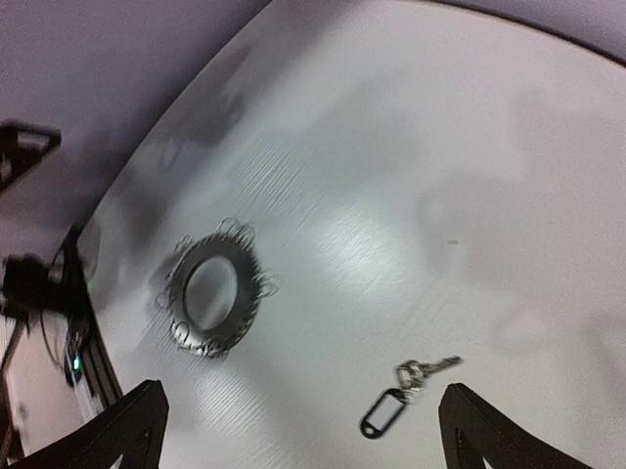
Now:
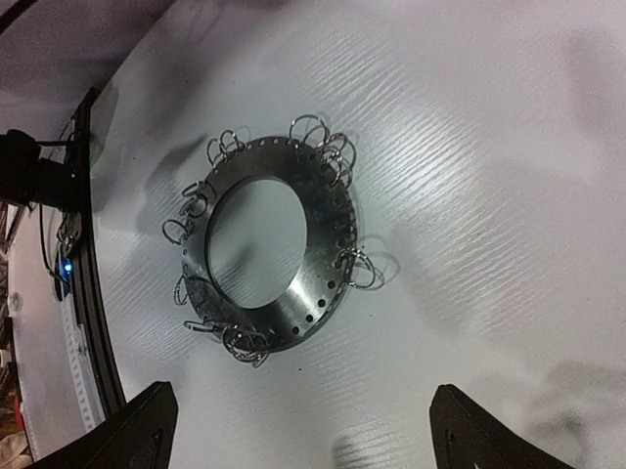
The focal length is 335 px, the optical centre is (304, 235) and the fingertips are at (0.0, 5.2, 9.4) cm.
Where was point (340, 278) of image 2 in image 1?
[255, 295]
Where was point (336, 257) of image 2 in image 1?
[252, 285]
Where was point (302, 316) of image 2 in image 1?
[241, 319]
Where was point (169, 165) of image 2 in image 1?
[149, 269]
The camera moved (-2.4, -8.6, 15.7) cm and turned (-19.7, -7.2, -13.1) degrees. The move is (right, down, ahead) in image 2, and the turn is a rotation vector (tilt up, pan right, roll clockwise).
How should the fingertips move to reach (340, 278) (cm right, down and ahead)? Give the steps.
Match in image 1: (255, 295)
Lens distortion: small
Corrected for the turn = (255, 295) rotated by (19.7, 7.2, 13.1) degrees = (298, 172)
Disparity in y = 172 - 278 = -106 px
Pixels from centre = 172 - 235 = -63 px
Depth = (focal length · move down - pixels from centre · move ahead) / disparity = (335 · (-8.6) - (-63) · 15.7) / (-106) = (-2881 - (-989.1)) / (-106) = -1891.9 / (-106) = 17.8 cm
Right of the camera = (x - centre x) · depth / focal length = (340 - 304) · 17.8 / 335 = 1.9 cm
Down from the camera = (y - centre y) · depth / focal length = (278 - 235) · 17.8 / 335 = 2.3 cm
From the fingertips = (right, down, depth) - fingertips = (1.9, 2.3, 17.8) - (0.0, 5.2, 9.4) = (1.9, -2.9, 8.4) cm
If I closed now, would that point be between the fingertips? no
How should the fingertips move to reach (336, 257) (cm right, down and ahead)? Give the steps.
Match in image 1: (252, 285)
Lens distortion: small
Corrected for the turn = (252, 285) rotated by (19.7, 7.2, 13.1) degrees = (297, 161)
Disparity in y = 161 - 257 = -96 px
Pixels from centre = 161 - 235 = -74 px
Depth = (focal length · move down - pixels from centre · move ahead) / disparity = (335 · (-8.6) - (-74) · 15.7) / (-96) = (-2881 - (-1161.8)) / (-96) = -1719.2 / (-96) = 17.9 cm
Right of the camera = (x - centre x) · depth / focal length = (336 - 304) · 17.9 / 335 = 1.7 cm
Down from the camera = (y - centre y) · depth / focal length = (257 - 235) · 17.9 / 335 = 1.2 cm
From the fingertips = (right, down, depth) - fingertips = (1.7, 1.2, 17.9) - (0.0, 5.2, 9.4) = (1.7, -4.0, 8.5) cm
If I closed now, would that point be between the fingertips? no
